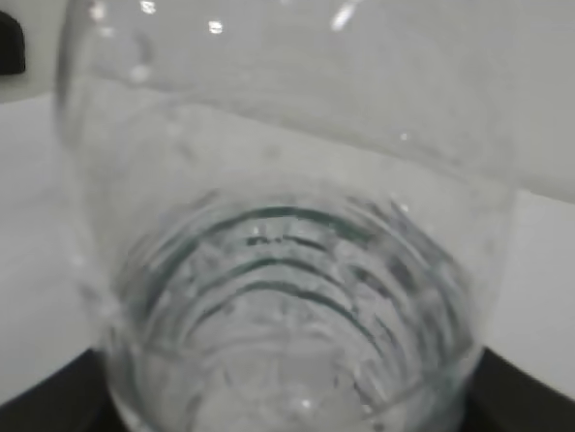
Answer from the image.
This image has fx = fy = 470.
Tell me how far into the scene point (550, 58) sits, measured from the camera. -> 0.347 metres
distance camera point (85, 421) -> 0.066 metres
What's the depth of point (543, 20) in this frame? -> 0.336 metres
